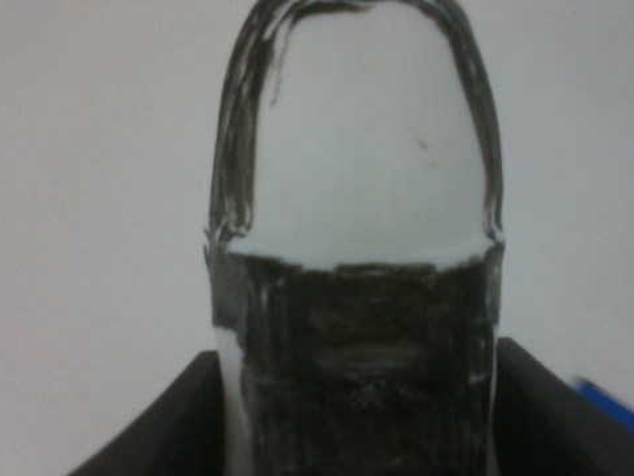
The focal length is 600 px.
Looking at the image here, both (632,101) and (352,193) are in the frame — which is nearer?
(352,193)

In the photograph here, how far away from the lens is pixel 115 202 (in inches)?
10.54

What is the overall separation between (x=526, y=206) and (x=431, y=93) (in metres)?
0.204

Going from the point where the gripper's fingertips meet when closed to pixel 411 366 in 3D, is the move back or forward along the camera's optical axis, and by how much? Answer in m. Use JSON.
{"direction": "back", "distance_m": 0.034}

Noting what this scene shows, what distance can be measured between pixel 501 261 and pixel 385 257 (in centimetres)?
20.9

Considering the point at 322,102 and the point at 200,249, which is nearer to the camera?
the point at 322,102

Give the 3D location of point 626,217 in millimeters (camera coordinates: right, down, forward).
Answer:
(146, -10, 277)

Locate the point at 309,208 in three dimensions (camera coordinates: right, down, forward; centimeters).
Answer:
(-0.1, -0.4, 8.5)

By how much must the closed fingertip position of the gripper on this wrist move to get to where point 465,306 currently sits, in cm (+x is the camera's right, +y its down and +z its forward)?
(5.7, -0.1, 14.3)

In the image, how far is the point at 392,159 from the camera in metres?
0.086

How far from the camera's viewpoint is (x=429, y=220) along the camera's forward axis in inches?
3.43

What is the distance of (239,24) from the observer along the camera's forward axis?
264 millimetres

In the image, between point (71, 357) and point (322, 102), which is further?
point (71, 357)

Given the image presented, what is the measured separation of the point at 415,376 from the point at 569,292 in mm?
221

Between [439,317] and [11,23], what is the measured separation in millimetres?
248

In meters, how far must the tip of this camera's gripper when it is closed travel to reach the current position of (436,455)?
0.034

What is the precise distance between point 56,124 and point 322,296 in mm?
220

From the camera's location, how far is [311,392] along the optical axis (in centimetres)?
8.5

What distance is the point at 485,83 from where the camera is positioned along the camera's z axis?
27.2 centimetres

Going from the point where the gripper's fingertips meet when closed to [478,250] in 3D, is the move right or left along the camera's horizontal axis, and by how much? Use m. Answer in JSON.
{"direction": "right", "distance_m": 0.065}

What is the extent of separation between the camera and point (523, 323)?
0.281 metres

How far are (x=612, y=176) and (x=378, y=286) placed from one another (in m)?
0.234

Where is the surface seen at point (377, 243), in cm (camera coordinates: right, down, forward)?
(0.9, 0.1, 8.5)

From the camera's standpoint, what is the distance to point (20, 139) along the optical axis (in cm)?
26.4

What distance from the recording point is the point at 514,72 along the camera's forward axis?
10.70 inches
